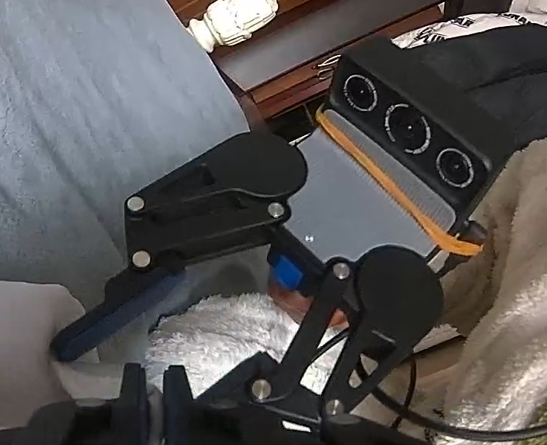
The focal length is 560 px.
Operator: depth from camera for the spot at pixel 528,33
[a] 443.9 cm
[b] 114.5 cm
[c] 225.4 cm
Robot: b
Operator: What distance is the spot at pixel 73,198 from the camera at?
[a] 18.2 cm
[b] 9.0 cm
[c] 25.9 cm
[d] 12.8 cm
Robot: c
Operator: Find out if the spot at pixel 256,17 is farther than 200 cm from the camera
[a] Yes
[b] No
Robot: b
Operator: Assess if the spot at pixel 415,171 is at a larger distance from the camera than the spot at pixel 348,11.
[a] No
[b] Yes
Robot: a
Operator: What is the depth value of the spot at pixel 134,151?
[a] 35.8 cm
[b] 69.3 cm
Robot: a
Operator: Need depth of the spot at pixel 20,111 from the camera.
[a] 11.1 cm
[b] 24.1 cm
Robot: b
